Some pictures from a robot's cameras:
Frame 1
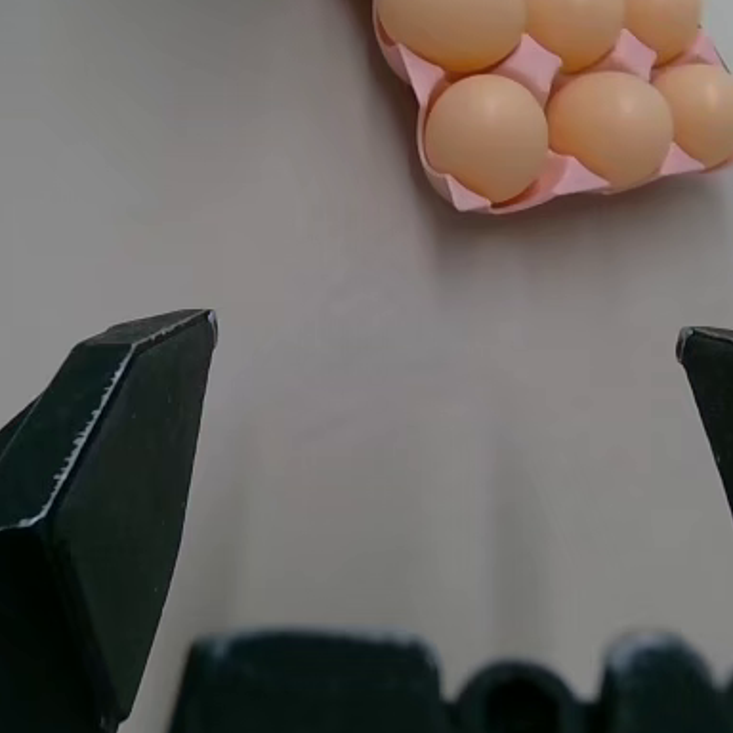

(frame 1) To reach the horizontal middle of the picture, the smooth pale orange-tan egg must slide left.
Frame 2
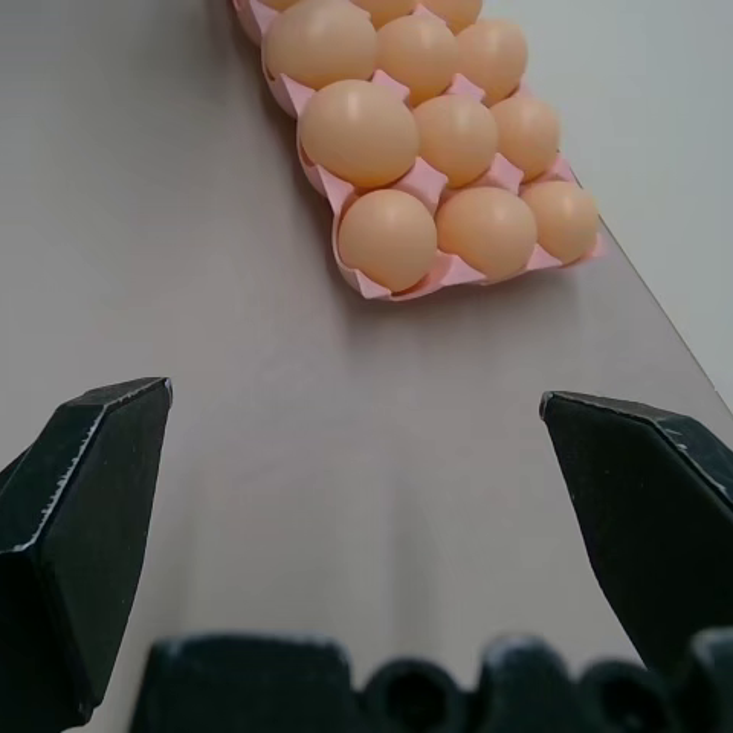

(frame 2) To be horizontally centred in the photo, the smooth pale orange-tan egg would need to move left.
